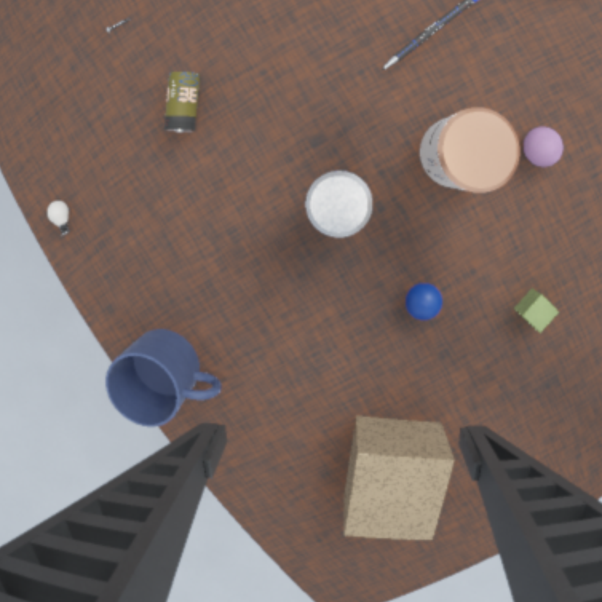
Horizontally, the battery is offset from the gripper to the left.
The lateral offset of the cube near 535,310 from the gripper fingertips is 206 mm to the right.
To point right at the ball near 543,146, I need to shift 201 mm to the right and 87 mm up.
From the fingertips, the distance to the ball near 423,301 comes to 394 mm.
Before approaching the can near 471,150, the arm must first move 106 mm to the right and 76 mm up.
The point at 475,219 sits 441 mm from the gripper's fingertips.
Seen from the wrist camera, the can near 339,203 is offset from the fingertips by 6 mm to the left.
